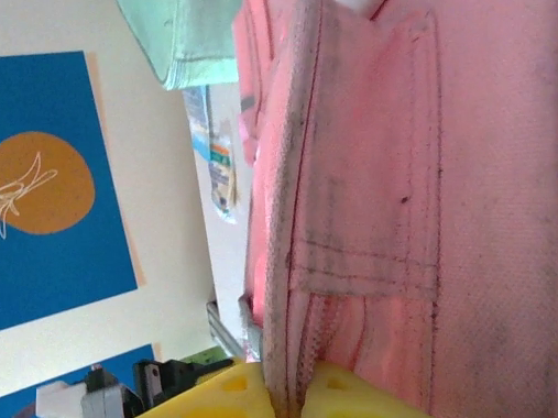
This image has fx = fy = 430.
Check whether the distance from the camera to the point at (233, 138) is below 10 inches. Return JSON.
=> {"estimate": false}
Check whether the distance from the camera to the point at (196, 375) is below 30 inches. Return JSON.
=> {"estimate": true}
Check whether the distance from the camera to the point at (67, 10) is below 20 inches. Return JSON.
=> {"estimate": false}
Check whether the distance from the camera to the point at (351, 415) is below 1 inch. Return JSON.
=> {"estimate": false}
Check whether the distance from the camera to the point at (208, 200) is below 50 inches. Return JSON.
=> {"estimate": true}
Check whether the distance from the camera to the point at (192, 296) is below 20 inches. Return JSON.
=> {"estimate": false}
